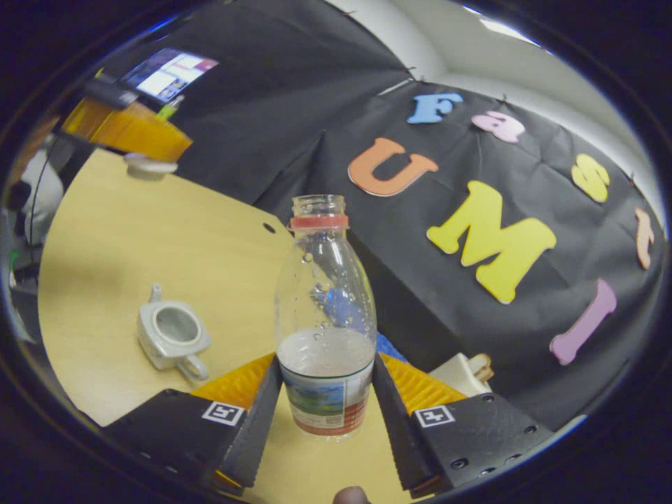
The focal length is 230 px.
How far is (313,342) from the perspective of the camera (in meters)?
0.100

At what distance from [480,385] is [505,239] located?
44.1cm

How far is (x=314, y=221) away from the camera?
0.347ft

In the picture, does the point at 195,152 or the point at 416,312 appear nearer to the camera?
the point at 416,312

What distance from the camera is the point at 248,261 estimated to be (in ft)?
1.595

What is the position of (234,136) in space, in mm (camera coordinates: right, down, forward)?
(-452, -595, 808)

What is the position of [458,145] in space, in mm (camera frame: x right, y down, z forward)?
(461, -455, 660)

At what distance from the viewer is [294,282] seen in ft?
0.347

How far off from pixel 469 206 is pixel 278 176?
0.821 m

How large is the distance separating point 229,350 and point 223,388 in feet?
0.626

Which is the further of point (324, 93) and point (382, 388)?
point (324, 93)

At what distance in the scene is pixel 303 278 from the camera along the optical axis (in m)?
0.105

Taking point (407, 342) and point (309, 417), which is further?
point (407, 342)

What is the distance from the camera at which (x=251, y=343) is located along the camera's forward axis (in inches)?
10.89

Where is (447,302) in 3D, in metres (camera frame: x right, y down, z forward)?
(0.301, 0.153, 0.538)

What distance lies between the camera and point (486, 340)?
1.492 feet

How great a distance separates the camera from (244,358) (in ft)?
0.791

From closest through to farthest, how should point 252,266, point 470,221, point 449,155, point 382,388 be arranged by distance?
point 382,388 < point 252,266 < point 470,221 < point 449,155

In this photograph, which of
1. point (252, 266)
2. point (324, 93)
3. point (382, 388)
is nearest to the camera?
point (382, 388)

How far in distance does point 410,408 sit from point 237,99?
1252 millimetres

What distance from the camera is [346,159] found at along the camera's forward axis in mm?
853

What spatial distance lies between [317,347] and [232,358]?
20.2cm

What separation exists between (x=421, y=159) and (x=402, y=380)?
0.822 meters
